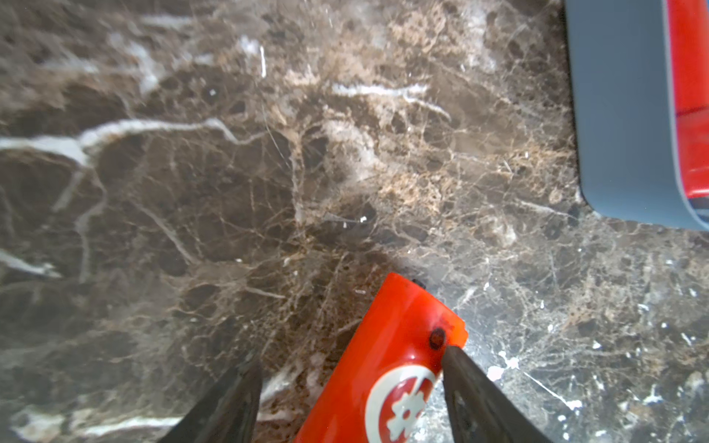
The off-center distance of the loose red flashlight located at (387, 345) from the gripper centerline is 13 mm right.
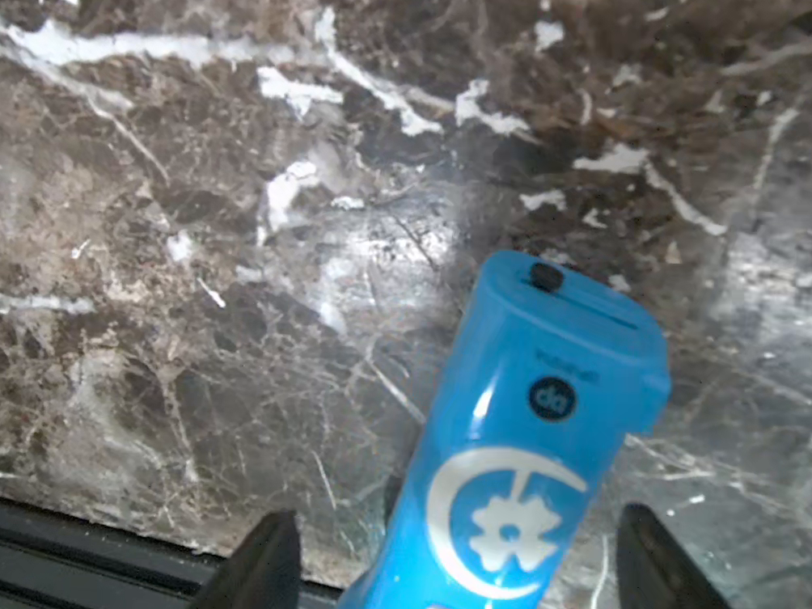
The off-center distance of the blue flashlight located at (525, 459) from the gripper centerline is 11 mm right.
